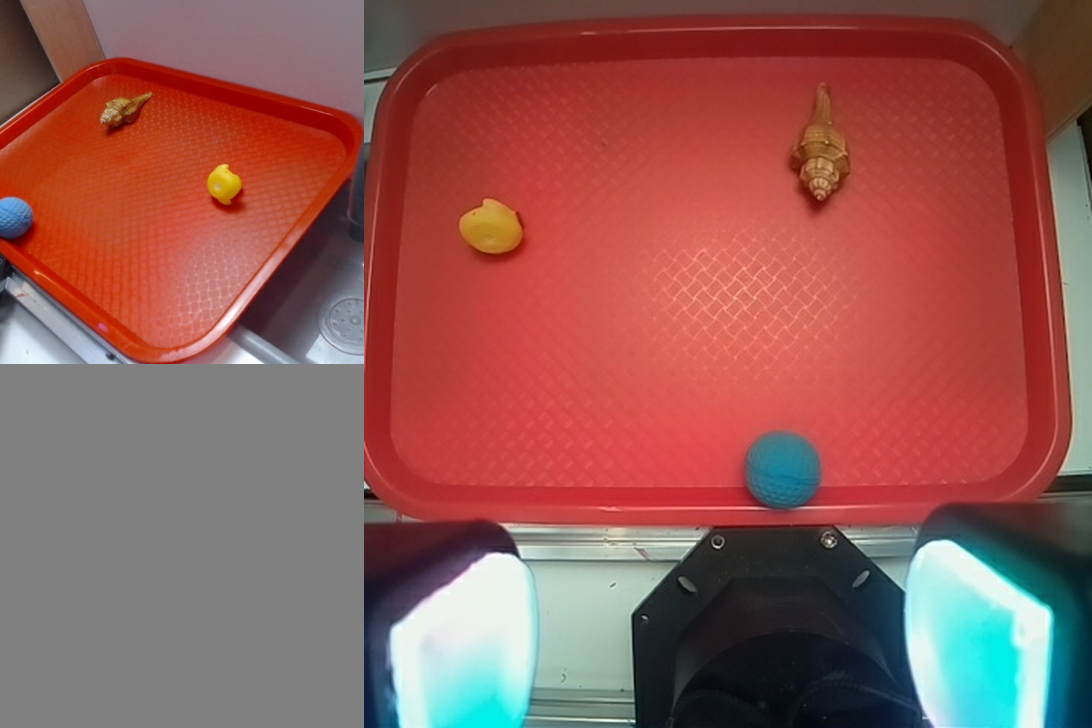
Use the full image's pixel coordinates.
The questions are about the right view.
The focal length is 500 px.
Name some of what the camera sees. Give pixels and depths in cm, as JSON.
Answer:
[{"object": "red tray", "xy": [396, 303], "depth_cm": 30.3}, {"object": "yellow duck-like toy", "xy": [490, 226], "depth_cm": 29.3}, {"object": "blue ball", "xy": [783, 468], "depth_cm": 26.8}, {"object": "tan spiral seashell", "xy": [820, 149], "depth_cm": 30.0}]

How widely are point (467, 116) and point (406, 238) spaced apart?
92 millimetres

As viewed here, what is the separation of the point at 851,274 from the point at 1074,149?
0.588 feet

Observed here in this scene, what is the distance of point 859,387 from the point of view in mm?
304

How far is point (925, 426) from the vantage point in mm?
303

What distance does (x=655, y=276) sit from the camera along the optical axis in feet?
1.013

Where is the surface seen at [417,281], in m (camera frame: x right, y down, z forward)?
(-0.198, -0.053, 0.306)

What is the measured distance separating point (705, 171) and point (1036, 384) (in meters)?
0.241

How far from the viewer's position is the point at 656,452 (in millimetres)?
297

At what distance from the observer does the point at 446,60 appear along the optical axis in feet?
1.039

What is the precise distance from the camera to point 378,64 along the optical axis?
0.336 meters

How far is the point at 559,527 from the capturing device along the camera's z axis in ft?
0.978

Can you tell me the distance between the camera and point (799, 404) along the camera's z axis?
30.2 cm

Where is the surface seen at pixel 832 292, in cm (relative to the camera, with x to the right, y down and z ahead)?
(6.4, -4.3, 31.0)

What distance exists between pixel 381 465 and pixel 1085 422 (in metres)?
0.436
